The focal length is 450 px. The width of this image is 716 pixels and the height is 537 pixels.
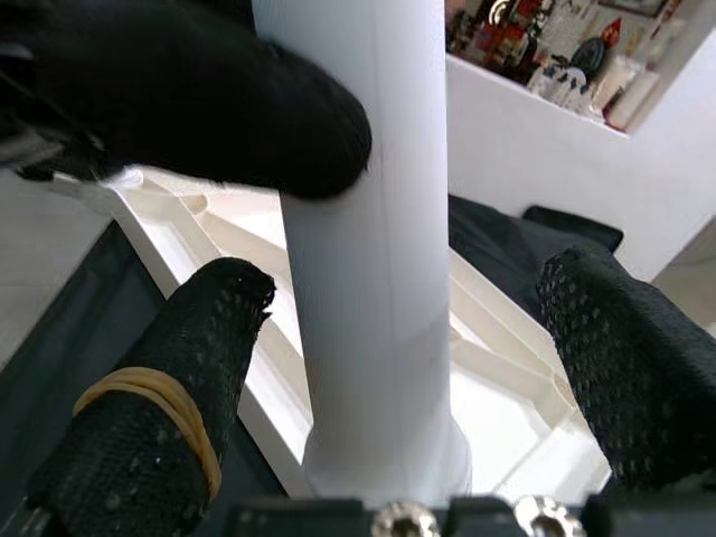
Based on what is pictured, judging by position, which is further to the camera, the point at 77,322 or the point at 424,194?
the point at 77,322

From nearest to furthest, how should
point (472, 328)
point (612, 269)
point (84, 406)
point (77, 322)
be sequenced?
point (84, 406) → point (612, 269) → point (77, 322) → point (472, 328)

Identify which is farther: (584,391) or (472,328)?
(472,328)

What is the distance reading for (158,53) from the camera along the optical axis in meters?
0.06

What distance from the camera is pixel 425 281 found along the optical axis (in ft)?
0.30

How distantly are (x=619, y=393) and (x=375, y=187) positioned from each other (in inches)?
2.03

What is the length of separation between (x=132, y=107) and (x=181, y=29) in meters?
0.01

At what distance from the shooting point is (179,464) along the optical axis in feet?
0.20

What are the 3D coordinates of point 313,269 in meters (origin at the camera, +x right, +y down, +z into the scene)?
(-0.008, 0.001, 0.089)

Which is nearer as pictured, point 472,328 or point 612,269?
point 612,269

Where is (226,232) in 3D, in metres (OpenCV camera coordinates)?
(-0.126, -0.031, 0.449)

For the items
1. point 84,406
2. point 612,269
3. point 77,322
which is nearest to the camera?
point 84,406

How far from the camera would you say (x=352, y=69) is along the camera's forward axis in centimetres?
7.4

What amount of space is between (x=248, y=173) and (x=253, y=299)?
32 millimetres

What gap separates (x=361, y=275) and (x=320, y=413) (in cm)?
3.7

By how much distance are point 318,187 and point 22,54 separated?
0.161 feet

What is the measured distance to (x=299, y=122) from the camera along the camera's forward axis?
6.6 cm

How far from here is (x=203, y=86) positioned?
0.06 m

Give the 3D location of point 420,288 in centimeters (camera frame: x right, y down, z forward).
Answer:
(1.3, 0.5, 9.0)

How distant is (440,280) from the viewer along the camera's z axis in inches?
3.69

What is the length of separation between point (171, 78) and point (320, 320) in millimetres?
51

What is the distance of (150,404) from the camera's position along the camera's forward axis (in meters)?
0.06

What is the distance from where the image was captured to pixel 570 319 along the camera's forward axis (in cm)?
8.7
